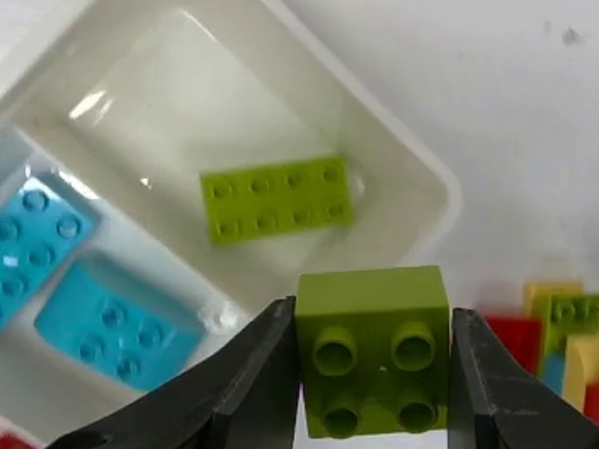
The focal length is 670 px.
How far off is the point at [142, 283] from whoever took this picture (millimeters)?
311 millimeters

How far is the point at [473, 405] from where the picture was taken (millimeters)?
86 millimeters

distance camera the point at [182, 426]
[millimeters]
83 millimeters

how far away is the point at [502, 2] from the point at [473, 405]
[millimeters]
287 millimeters

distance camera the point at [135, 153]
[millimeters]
312 millimeters

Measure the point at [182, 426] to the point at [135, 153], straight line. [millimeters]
243 millimeters

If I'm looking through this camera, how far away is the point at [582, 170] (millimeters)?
348 millimeters

